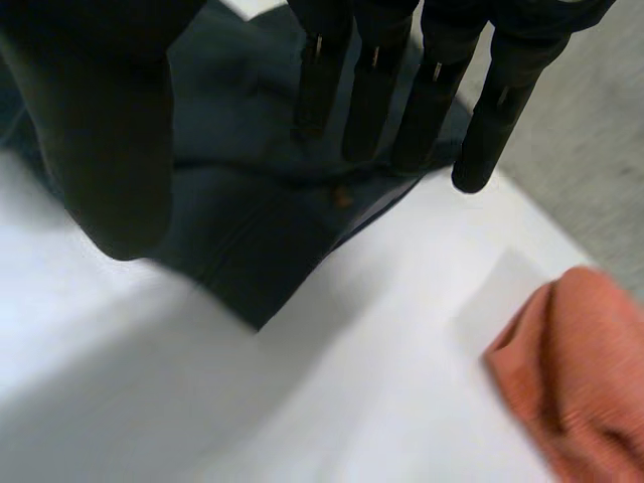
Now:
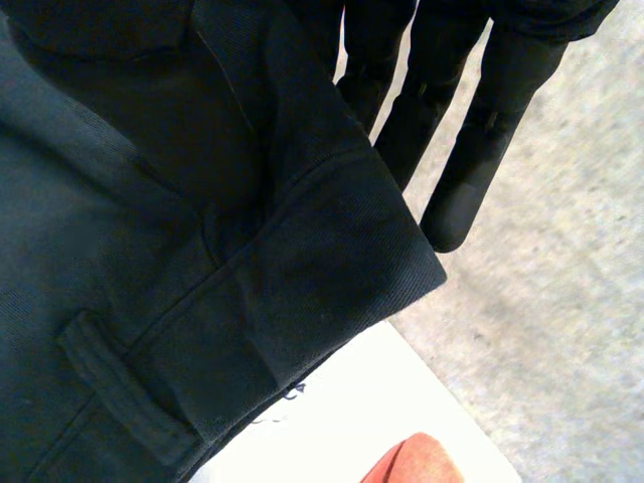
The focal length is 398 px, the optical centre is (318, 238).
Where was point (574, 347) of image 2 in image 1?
out of view
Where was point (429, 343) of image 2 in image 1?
[553, 188]
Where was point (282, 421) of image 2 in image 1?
[411, 245]
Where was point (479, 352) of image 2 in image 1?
[625, 193]
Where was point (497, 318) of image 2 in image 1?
out of view
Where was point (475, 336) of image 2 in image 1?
[620, 173]
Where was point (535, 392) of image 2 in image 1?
out of view
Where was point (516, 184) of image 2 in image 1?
out of view
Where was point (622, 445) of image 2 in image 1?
out of view
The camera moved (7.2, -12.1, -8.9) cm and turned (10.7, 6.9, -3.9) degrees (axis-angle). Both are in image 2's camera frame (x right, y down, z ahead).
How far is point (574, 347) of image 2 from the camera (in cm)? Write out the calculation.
In image 1: out of view, so can't triangulate
Estimated depth: about 57.2 cm
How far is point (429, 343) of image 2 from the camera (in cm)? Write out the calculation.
In image 1: (553, 188)
Lens distortion: small
Corrected for the turn = (553, 188) rotated by (-10.7, -6.9, 3.9) degrees = (492, 277)
Disparity in y = 277 - 343 = -66 px
Pixels from centre = 277 - 238 = 39 px
Depth = (focal length * move down - pixels from centre * move ahead) / disparity = (398 * (-12.1) - 39 * (-8.9)) / (-66) = (-4815.8 - (-347.1)) / (-66) = -4468.7 / (-66) = 67.7 cm
